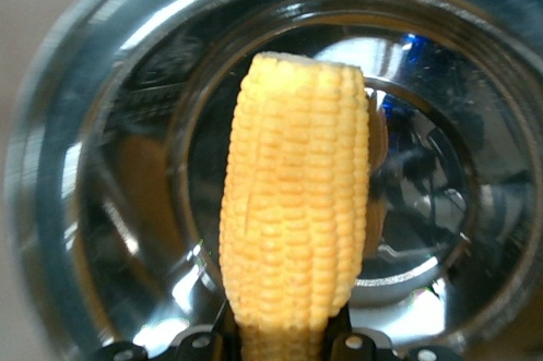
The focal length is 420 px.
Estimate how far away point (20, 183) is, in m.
0.164
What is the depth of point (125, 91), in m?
0.176
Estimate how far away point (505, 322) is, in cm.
22.8
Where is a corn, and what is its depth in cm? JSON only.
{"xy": [297, 172], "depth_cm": 11.9}
